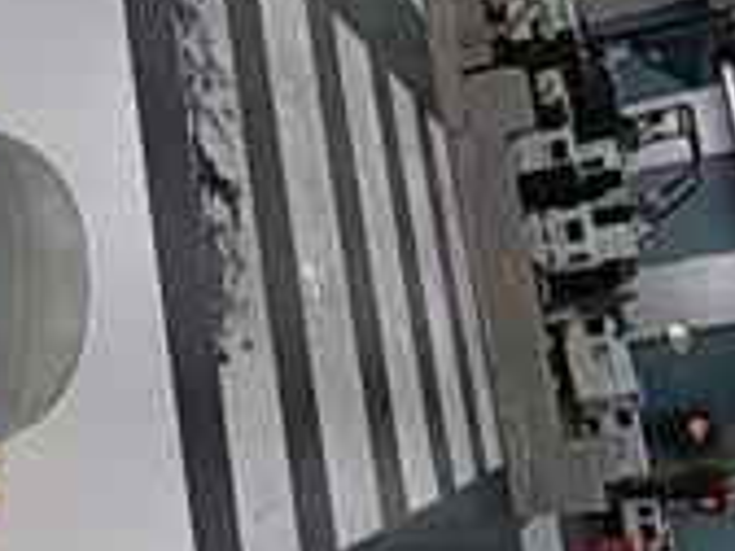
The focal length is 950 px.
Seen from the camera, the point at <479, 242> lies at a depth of 6.944 m.
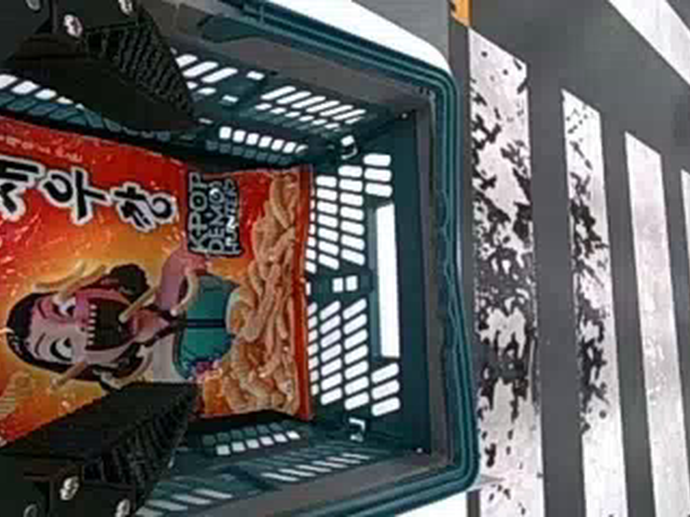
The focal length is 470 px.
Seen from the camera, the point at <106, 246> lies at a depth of 0.239 m.
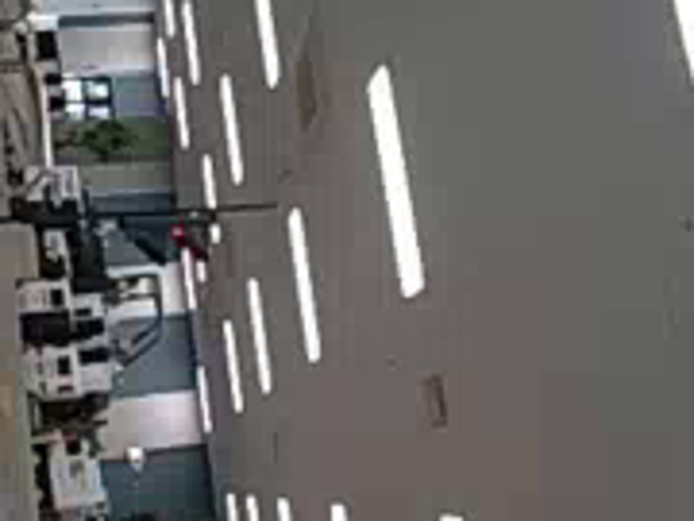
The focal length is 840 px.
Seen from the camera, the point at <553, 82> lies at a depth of 3.107 m.
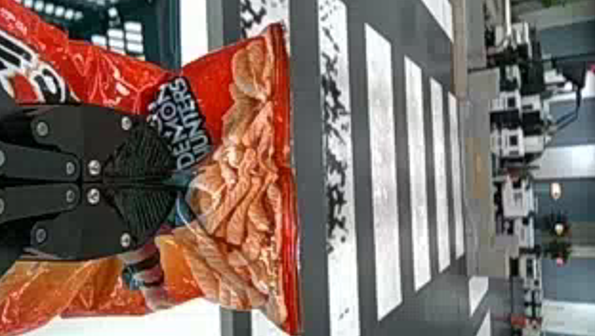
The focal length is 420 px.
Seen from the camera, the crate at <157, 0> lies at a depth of 0.366 m.
